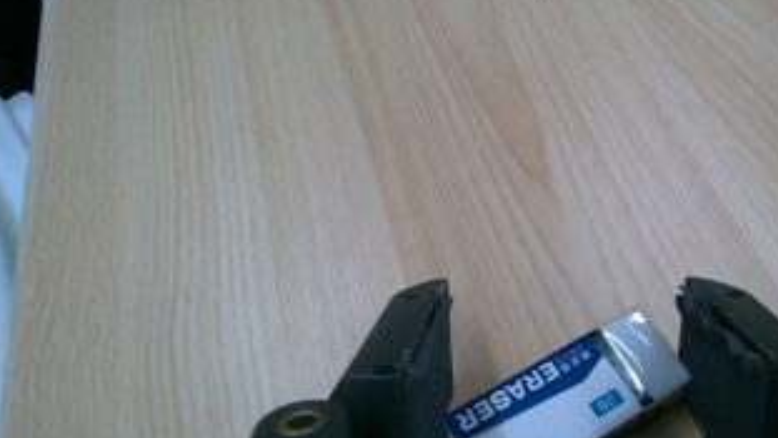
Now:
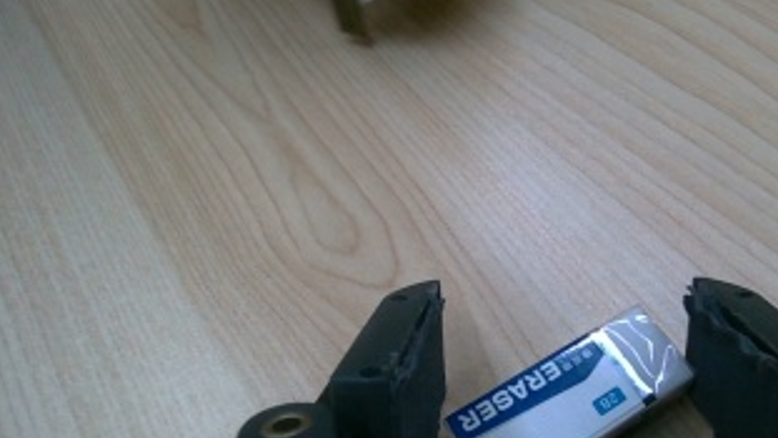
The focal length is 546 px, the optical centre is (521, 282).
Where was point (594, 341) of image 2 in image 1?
moved
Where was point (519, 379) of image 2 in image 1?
moved
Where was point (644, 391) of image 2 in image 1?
moved
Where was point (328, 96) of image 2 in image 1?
hidden
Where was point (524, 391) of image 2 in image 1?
moved
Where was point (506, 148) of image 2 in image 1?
out of view
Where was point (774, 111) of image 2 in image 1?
out of view
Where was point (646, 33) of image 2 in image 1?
out of view
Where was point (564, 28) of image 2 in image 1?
out of view
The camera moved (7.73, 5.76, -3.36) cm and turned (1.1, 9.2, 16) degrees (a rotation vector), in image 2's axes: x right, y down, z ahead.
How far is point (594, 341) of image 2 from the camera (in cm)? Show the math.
Match in image 1: it moved, so can't triangulate
Depth ≈ 8.9 cm
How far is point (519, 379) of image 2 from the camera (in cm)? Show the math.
Match in image 1: it moved, so can't triangulate
Depth ≈ 8.7 cm
